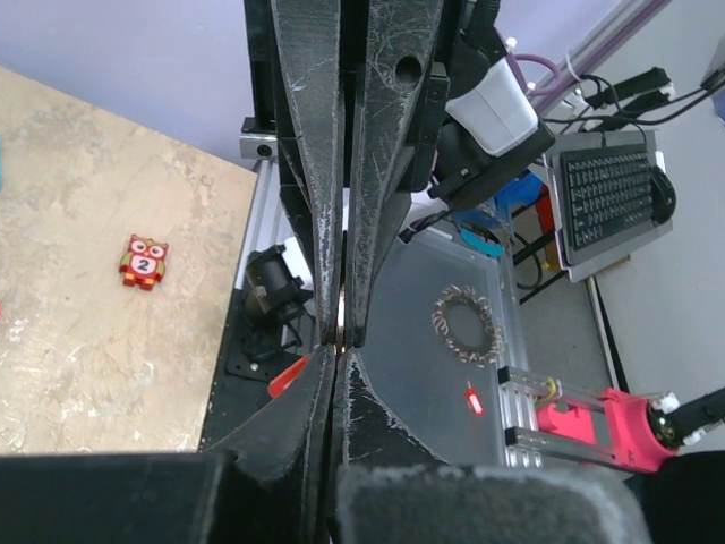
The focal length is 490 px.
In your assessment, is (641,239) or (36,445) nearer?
(36,445)

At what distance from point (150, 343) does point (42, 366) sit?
11.7 centimetres

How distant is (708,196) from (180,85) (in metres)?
2.674

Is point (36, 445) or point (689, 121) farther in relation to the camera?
point (689, 121)

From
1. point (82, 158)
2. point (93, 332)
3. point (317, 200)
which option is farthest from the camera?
point (82, 158)

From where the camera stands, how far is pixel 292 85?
0.460 ft

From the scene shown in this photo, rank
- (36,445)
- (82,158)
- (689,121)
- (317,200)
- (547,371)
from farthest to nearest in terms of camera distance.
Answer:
1. (689,121)
2. (547,371)
3. (82,158)
4. (36,445)
5. (317,200)

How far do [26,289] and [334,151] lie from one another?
1.910ft

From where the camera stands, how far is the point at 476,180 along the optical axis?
19.49 inches

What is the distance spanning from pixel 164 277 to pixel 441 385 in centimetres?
47.3

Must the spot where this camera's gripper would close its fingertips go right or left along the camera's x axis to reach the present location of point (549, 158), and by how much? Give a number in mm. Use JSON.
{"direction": "right", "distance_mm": 246}

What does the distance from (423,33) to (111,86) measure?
0.767 metres

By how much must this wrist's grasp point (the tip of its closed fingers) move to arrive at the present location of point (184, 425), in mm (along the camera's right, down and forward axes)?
(-209, 161, 440)

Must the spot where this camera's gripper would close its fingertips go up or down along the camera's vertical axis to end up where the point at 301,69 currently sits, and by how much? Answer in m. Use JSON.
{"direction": "up", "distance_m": 0.084}

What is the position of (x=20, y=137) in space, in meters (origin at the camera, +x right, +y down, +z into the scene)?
(-0.463, -0.182, 0.656)

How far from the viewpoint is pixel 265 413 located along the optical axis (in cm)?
9.4

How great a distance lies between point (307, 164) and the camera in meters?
0.141

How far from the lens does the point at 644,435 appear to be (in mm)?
929

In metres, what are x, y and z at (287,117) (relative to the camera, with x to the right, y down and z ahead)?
(-0.027, -0.055, 0.175)

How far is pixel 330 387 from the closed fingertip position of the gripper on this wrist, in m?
0.039

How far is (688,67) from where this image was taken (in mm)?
2312

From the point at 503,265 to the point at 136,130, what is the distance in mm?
773

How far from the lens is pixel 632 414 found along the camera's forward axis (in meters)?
0.955

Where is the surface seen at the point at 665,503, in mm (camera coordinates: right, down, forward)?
(570, 435, 900)

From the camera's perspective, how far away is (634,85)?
1247mm

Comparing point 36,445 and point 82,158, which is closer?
point 36,445

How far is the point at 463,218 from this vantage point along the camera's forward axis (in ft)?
3.603
